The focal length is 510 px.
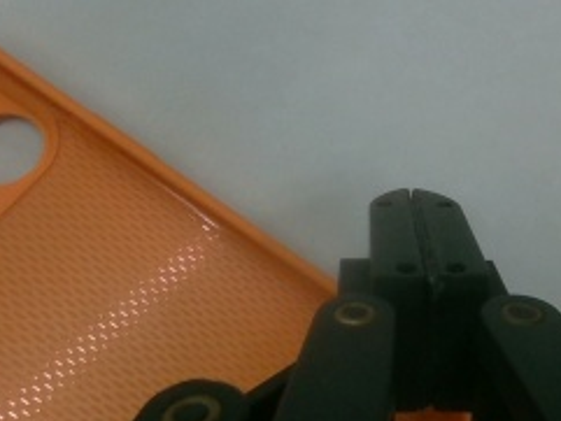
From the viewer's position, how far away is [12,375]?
0.306ft

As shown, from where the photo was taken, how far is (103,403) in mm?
91

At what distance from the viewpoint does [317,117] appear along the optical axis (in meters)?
0.129

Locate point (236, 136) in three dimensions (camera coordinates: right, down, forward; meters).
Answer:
(-0.010, -0.018, 0.127)

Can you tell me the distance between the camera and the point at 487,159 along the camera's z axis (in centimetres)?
12.5

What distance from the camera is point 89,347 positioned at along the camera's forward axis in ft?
0.308

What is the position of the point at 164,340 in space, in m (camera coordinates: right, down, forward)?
(-0.020, 0.023, 0.094)

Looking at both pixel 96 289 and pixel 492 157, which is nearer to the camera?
pixel 96 289

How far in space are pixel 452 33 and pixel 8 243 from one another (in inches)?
4.62

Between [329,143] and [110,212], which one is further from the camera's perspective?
[329,143]

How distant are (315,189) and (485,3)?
0.077 meters

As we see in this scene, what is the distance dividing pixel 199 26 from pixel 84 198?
2.36 inches

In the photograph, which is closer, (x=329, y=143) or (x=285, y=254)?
(x=285, y=254)

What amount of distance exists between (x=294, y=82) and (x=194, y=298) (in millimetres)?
64

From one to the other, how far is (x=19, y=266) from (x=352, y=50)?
0.301 feet

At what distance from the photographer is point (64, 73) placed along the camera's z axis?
0.132 metres

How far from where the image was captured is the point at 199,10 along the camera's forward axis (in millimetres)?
138

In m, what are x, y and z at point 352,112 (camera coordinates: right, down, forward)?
(0.019, -0.025, 0.129)

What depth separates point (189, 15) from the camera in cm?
13.7

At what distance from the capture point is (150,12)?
0.138m

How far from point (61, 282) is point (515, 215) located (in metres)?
0.101
